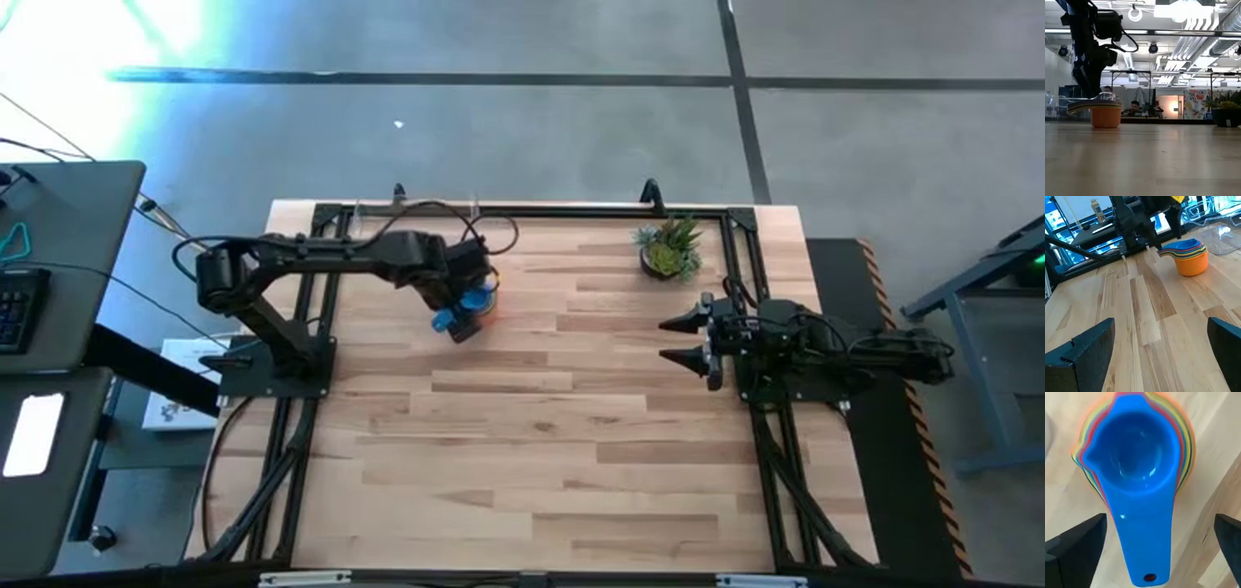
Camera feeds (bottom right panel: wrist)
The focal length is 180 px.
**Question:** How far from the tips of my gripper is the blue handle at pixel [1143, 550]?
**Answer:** The gap is 0.026 m.

